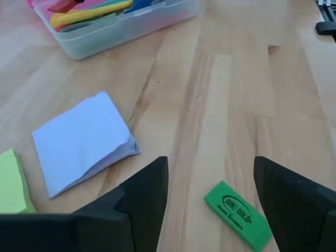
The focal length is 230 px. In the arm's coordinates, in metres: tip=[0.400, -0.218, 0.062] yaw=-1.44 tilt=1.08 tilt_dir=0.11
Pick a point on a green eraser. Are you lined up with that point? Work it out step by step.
Green eraser: pixel (238, 214)
Where the gripper would land if lowered straight down: (203, 216)
Gap right in the picture ≈ 0.024 m
Gap up in the picture ≈ 0.000 m
Picture right, in the arm's axes = (cos(yaw), sin(yaw)) = (cos(-1.44), sin(-1.44)) = (0.130, -0.991)
Picture up, in the arm's axes = (-sin(yaw), cos(yaw)) = (0.991, 0.130)
Move = gap right * picture right + gap up * picture up = 0.024 * (0.130, -0.991) + 0.000 * (0.991, 0.130) = (0.003, -0.024) m
Goal = tip + move = (0.400, -0.218) + (0.003, -0.024) = (0.403, -0.242) m
Length of the move = sqrt(0.003^2 + (-0.024)^2) = 0.024 m
Lined up (within 0.02 m)? 0.024 >= 0.02, so no
